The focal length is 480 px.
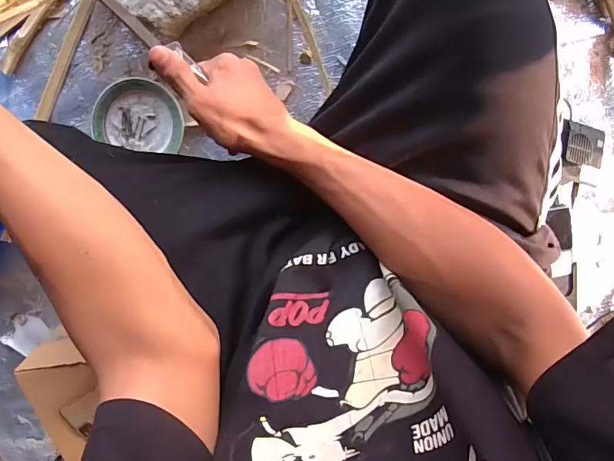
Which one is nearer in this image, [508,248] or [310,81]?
[508,248]

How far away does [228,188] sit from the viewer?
432 millimetres

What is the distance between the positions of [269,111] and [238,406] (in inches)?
9.30

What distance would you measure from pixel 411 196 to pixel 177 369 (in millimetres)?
197

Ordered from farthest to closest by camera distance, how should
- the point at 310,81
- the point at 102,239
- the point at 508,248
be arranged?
the point at 310,81, the point at 508,248, the point at 102,239

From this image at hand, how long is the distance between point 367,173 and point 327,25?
30.0cm

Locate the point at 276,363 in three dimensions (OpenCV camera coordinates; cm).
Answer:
(-2.0, 9.3, 32.5)

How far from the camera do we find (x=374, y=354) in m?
0.316

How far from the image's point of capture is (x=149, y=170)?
1.419 feet

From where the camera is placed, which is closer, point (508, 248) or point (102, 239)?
point (102, 239)

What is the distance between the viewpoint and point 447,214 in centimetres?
31.8

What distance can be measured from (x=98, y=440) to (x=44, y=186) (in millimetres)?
156

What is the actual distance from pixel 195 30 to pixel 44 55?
9.21 inches

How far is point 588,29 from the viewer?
1.745 ft

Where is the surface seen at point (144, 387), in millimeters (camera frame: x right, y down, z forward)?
(-92, 91, 251)

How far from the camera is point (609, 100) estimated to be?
0.567 meters

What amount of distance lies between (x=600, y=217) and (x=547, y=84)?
38.4 centimetres

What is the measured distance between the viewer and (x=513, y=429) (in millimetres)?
205

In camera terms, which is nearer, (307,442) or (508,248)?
(307,442)

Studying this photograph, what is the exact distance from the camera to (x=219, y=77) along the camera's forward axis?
0.392 m

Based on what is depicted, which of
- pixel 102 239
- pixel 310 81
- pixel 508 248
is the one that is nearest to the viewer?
pixel 102 239

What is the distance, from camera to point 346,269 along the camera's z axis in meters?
0.367

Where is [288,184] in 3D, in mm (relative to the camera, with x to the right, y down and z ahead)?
(-17, -42, 439)
